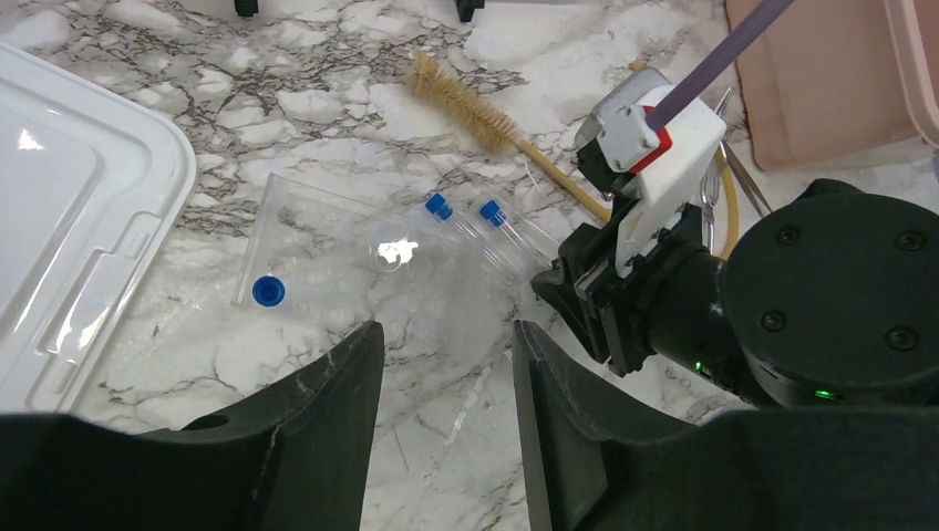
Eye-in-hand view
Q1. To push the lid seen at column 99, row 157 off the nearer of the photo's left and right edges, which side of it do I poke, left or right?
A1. right

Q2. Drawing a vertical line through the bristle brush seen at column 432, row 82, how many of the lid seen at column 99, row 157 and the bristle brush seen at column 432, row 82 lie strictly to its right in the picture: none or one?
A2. none

